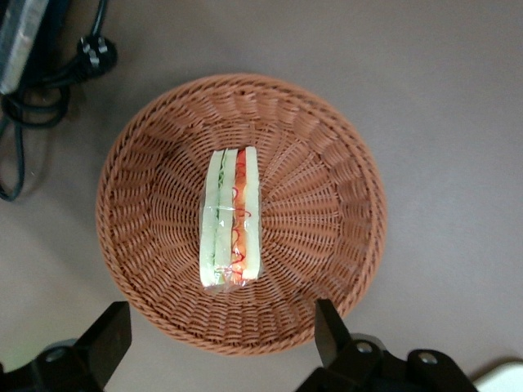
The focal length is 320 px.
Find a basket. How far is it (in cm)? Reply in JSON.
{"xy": [324, 216], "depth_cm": 35.3}
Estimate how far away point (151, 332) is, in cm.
41.0
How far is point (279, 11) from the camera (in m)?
0.325
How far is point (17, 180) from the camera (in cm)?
37.4
